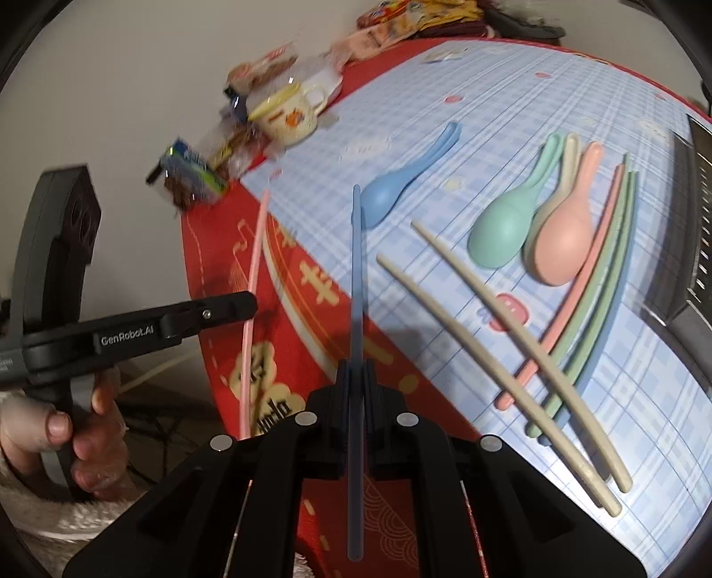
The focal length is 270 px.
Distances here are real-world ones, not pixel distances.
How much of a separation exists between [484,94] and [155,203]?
861 millimetres

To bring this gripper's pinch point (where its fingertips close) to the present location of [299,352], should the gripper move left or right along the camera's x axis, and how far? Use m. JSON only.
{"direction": "left", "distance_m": 0.043}

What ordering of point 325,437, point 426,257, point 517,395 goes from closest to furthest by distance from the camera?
point 325,437 < point 517,395 < point 426,257

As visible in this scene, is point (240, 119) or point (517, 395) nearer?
point (517, 395)

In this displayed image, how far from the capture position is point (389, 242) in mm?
207

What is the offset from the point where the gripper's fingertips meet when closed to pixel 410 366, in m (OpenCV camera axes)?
(0.032, 0.005, 0.028)

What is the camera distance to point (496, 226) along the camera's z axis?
15.2 cm

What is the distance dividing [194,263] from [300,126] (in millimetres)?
270

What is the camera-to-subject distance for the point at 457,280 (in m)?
0.167

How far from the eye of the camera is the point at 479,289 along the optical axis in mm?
156

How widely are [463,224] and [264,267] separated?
0.634 feet

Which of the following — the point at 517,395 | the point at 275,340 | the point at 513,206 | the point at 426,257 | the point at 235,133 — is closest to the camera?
the point at 517,395

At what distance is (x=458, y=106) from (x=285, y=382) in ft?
1.149

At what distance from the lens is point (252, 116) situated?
1.165 ft

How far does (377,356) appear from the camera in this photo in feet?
0.557

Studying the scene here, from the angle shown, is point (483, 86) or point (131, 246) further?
point (131, 246)

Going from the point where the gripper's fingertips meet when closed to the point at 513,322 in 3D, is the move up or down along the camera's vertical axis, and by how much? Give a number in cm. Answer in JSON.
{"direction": "up", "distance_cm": 2.2}

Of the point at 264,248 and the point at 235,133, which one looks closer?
the point at 264,248

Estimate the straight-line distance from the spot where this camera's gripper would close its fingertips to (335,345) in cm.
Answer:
6.0

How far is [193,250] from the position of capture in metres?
0.400

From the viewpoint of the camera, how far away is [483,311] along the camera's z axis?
0.492ft

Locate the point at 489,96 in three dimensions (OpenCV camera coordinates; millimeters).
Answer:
(167, -246, 241)

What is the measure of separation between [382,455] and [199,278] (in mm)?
361

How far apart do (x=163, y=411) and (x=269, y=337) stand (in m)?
0.790

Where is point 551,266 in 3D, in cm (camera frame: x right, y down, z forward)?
(11.2, -1.6, 12.6)

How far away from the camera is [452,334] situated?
15.4cm

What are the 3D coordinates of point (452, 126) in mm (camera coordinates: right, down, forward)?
(97, -168, 220)
